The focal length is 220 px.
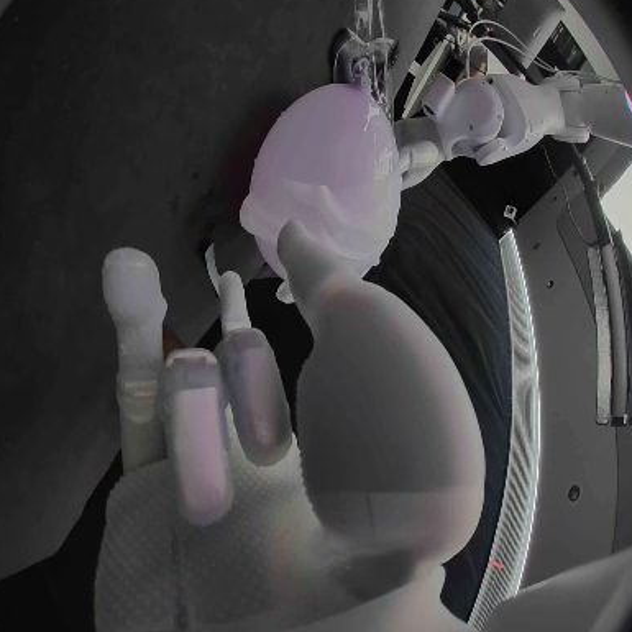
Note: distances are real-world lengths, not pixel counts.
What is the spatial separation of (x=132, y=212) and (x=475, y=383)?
1.45 meters

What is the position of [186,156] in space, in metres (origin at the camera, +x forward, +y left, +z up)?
(0.133, 0.094, 0.099)

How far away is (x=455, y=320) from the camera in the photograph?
1.16 m

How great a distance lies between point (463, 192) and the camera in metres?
2.01

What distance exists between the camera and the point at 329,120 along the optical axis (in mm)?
151

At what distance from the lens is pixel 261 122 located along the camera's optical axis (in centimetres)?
18.7

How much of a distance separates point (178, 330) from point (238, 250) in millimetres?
127

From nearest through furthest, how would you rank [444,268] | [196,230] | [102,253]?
[102,253], [196,230], [444,268]

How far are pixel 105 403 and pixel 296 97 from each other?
355 mm

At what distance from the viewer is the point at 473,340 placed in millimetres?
1179

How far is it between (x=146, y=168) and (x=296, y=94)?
6.96 inches

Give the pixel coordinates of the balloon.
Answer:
(324, 183)

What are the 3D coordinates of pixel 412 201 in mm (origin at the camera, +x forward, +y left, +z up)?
(1420, -689, 642)

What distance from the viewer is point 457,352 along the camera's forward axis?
1.08 metres

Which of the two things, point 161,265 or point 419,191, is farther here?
point 419,191

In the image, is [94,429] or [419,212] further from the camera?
[419,212]

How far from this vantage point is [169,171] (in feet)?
0.42

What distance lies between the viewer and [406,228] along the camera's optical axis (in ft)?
4.09
